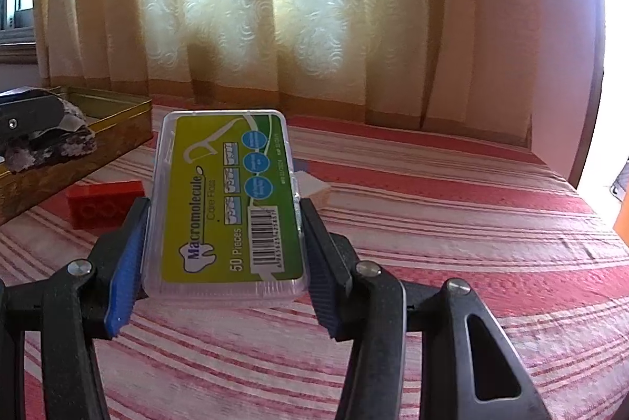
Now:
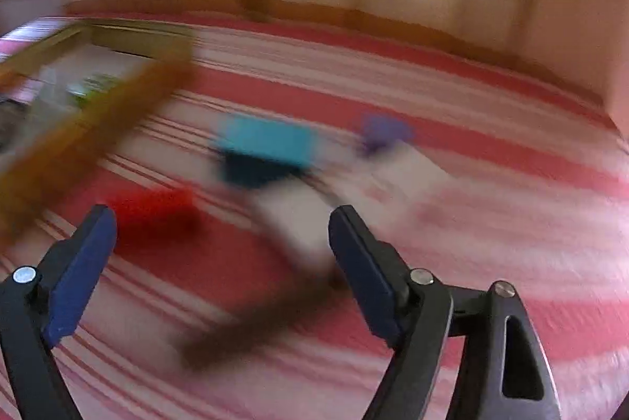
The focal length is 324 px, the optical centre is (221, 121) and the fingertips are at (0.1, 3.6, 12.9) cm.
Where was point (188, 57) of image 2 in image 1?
[150, 118]
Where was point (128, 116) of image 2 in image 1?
[99, 152]
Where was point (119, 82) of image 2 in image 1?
[94, 129]
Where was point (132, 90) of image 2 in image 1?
[104, 136]
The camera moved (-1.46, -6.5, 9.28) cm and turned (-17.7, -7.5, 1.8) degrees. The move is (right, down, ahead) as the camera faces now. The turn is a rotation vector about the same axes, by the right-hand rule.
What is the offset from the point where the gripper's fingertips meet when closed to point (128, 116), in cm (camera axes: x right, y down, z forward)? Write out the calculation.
Match in image 1: (99, 152)
Lens distortion: small
Corrected for the turn = (99, 152) rotated by (17.7, 7.5, -1.8) degrees = (144, 55)
Disparity in y = 55 - 116 = -61 px
Pixels from centre = 55 - 121 = -66 px
Depth = (focal length · move down - pixels from centre · move ahead) / disparity = (324 · (-6.5) - (-66) · 9.28) / (-61) = (-2106 - (-612.48)) / (-61) = -1493.52 / (-61) = 24.5 cm
Right of the camera ≈ -7.3 cm
Down from the camera ≈ -0.4 cm
From the fingertips = (right, down, depth) - fingertips = (-7.3, -0.4, 24.5) - (0.1, 3.6, 12.9) = (-7.4, -4.0, 11.6) cm
Would the fingertips close on that exact spot? no
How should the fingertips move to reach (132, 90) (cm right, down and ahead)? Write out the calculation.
Match in image 1: (104, 136)
Lens distortion: small
Corrected for the turn = (104, 136) rotated by (17.7, 7.5, -1.8) degrees = (146, 38)
Disparity in y = 38 - 90 = -52 px
Pixels from centre = 38 - 121 = -83 px
Depth = (focal length · move down - pixels from centre · move ahead) / disparity = (324 · (-6.5) - (-83) · 9.28) / (-52) = (-2106 - (-770.24)) / (-52) = -1335.76 / (-52) = 25.7 cm
Right of the camera ≈ -7.3 cm
Down from the camera ≈ -2.6 cm
From the fingertips = (right, down, depth) - fingertips = (-7.3, -2.6, 25.7) - (0.1, 3.6, 12.9) = (-7.4, -6.2, 12.8) cm
Would the fingertips close on that exact spot? no
